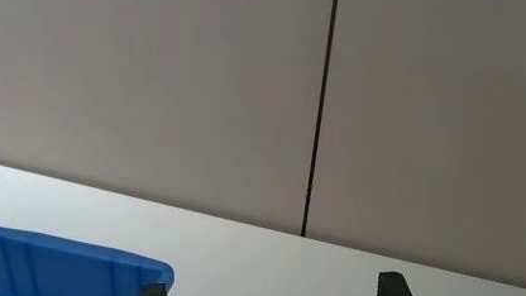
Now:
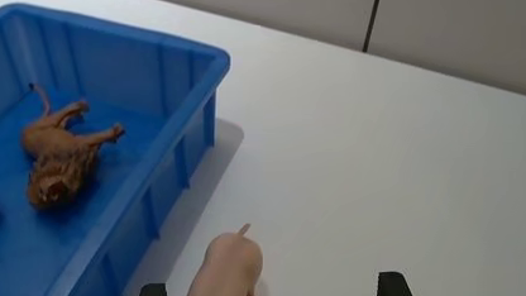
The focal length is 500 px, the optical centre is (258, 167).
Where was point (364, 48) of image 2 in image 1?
[302, 232]
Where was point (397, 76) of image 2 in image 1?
[332, 258]
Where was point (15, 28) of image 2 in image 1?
out of view
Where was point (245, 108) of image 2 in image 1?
out of view
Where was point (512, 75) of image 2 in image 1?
[433, 251]
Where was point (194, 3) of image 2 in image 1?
[148, 195]
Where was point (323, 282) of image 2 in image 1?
out of view
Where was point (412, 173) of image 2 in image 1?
out of view
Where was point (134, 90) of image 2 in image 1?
out of view
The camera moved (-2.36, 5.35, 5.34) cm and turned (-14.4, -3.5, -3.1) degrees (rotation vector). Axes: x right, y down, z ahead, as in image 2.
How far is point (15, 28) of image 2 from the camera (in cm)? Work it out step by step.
Same point in image 1: out of view, so can't triangulate
Depth by eye: about 36.8 cm
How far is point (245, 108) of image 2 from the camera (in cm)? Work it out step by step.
Same point in image 1: out of view, so can't triangulate
Depth by eye: about 41.6 cm
